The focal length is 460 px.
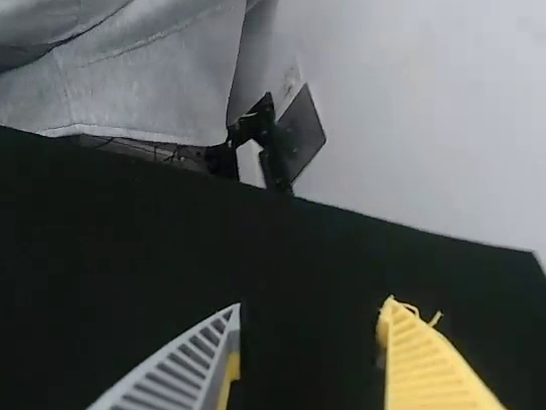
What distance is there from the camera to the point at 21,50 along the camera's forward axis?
47.0 centimetres

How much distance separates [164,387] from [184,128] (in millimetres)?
486

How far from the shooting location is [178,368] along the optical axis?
0.306ft

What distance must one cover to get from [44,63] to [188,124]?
0.537 ft

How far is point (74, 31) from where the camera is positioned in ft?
1.541

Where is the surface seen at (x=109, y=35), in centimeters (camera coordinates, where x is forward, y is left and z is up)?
(47.6, 17.1, 17.7)

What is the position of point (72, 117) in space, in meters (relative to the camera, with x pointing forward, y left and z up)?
(0.477, 0.209, 0.091)

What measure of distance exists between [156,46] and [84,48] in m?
0.074

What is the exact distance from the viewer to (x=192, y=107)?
0.559 m

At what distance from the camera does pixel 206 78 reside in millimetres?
556

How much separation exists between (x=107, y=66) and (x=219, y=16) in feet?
0.445

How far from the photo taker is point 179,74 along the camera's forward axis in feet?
1.731

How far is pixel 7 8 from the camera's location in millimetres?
425

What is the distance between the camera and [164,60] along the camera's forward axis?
0.509 m

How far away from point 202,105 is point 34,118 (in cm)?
18.8

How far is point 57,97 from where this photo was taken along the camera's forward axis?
482mm

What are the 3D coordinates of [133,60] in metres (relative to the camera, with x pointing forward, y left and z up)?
(0.494, 0.151, 0.156)
